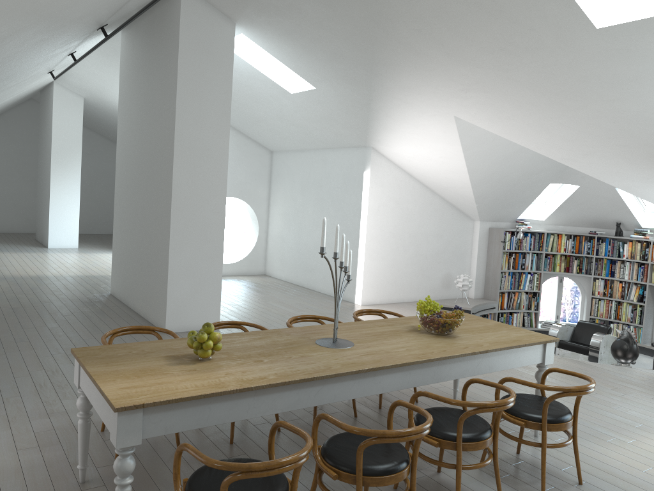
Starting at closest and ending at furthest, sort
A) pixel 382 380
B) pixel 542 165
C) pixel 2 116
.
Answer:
pixel 382 380 < pixel 542 165 < pixel 2 116

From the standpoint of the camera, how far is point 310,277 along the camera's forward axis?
35.0 ft

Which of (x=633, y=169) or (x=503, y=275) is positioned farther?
(x=503, y=275)

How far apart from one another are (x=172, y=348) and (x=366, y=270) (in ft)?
20.1

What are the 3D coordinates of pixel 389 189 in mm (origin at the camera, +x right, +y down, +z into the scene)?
(1058, -654, 9521)

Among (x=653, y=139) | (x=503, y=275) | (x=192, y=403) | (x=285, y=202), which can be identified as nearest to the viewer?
(x=192, y=403)

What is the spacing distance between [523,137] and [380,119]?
6.78 ft

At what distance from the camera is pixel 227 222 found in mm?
19017

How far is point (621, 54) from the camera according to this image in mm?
4704

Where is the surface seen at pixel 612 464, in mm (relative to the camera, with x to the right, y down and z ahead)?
(2049, 1694, 4067)

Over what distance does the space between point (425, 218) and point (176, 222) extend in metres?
4.81

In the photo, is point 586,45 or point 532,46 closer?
point 586,45

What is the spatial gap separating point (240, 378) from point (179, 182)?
13.9 ft

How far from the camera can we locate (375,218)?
9.39m

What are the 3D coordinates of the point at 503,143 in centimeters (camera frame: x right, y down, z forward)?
(250, -120, 802)

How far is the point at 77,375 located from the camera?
3.27 metres

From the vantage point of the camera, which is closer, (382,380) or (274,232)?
(382,380)

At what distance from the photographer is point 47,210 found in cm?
1437

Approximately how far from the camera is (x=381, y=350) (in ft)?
12.3

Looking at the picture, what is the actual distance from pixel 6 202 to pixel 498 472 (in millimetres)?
17626

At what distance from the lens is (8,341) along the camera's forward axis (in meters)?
6.12

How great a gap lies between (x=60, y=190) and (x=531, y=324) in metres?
11.5

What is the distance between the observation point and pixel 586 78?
520 centimetres
